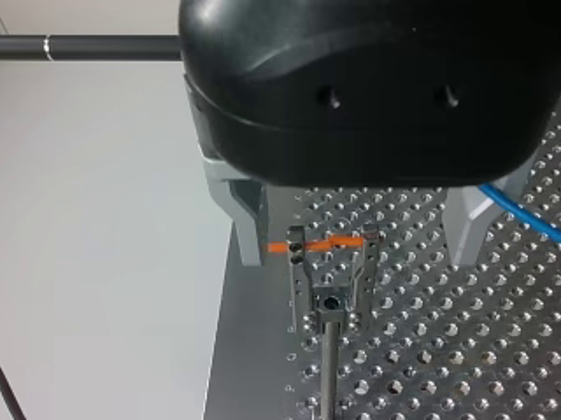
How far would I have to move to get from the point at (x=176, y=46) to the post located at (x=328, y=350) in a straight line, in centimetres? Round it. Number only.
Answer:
51
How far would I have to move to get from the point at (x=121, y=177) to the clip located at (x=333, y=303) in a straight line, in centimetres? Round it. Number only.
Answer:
32
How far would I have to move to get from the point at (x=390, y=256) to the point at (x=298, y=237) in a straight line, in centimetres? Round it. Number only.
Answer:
21
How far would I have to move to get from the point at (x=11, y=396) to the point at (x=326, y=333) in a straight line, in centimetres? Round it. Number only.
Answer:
17
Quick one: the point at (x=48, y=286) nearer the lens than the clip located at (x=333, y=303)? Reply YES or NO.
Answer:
NO
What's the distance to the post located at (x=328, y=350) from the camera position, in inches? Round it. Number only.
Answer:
9
